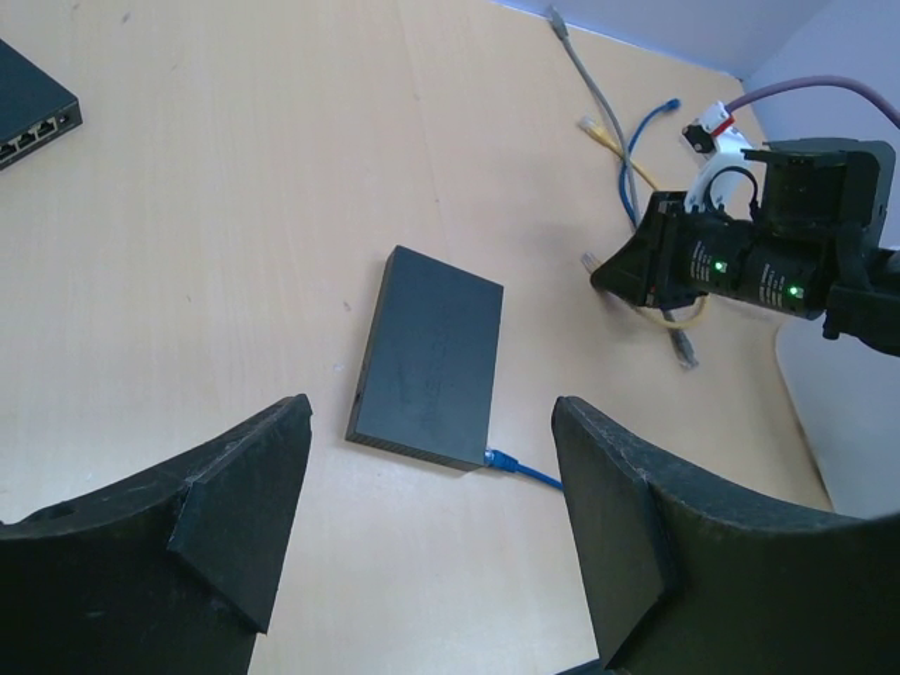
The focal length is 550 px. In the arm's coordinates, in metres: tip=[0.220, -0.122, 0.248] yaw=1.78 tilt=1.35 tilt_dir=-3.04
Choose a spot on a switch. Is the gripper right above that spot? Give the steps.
Switch: pixel (429, 355)
Where the gripper would land: (291, 518)
Error right in the image ≈ 0.085 m
Error up in the image ≈ 0.119 m
Image right, in the arm's axes = (cos(yaw), sin(yaw)) = (cos(1.78), sin(1.78)) = (-0.208, 0.978)
Image up, in the arm's axes = (-sin(yaw), cos(yaw)) = (-0.978, -0.208)
Move = error right × image right + error up × image up = 0.085 × (-0.208, 0.978) + 0.119 × (-0.978, -0.208) = (-0.134, 0.058) m
Target = tip + move = (0.220, -0.122) + (-0.134, 0.058) = (0.086, -0.064) m
Length of the move = √((-0.134)² + 0.058²) = 0.146 m
Lined up (within 0.02 m)? 0.146 ≥ 0.02, so no
